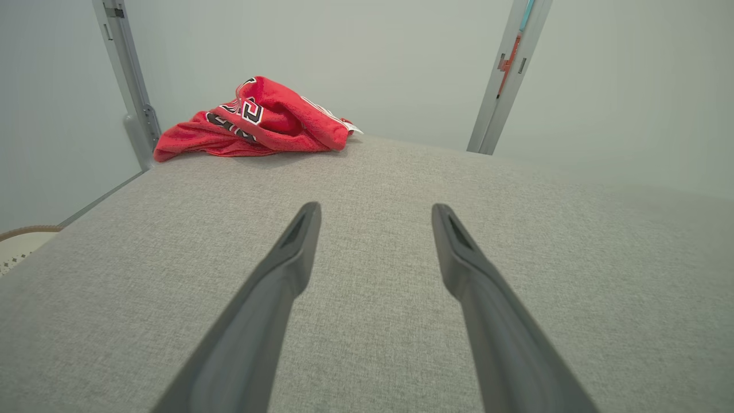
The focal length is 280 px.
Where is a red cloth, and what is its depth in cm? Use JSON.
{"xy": [271, 122], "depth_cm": 33.9}
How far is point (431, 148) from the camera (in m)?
0.47
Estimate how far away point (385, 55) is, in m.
0.69
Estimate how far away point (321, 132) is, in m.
0.37
